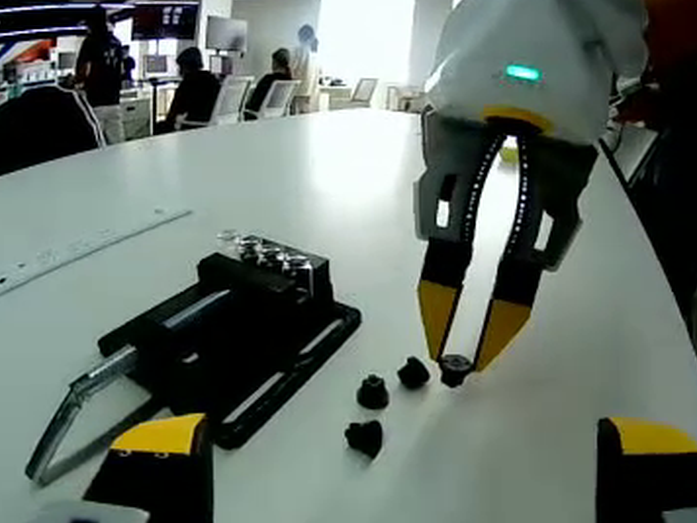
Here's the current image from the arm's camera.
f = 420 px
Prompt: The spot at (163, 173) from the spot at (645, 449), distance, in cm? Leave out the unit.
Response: 76

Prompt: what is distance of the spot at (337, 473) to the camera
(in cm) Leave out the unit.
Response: 19

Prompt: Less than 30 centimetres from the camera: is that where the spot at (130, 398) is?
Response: yes

